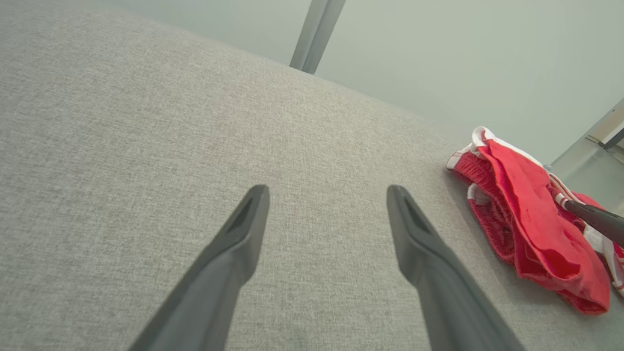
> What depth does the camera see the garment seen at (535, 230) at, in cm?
22.9
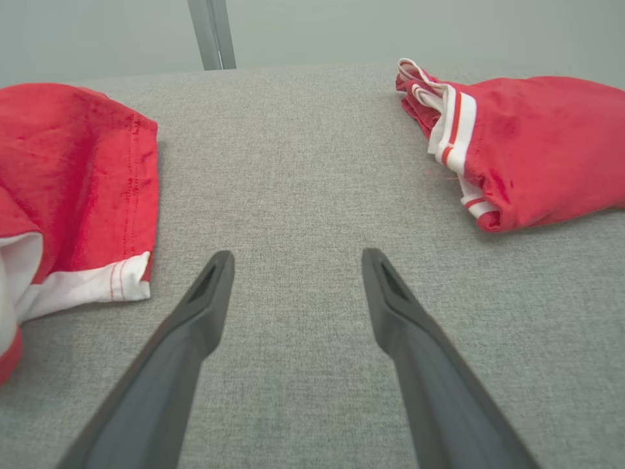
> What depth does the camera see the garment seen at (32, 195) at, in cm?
15.0
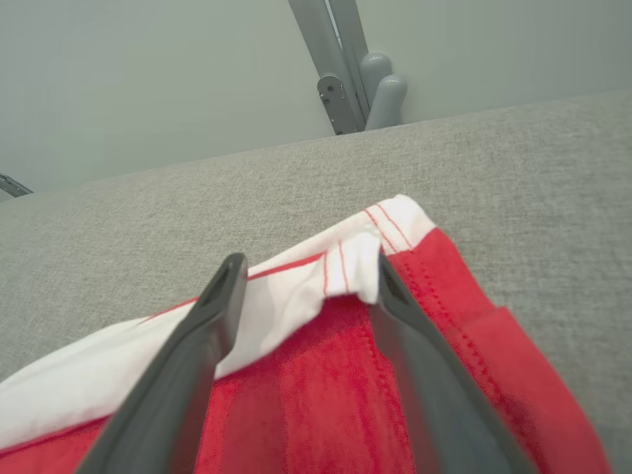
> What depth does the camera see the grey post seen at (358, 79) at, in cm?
45.0
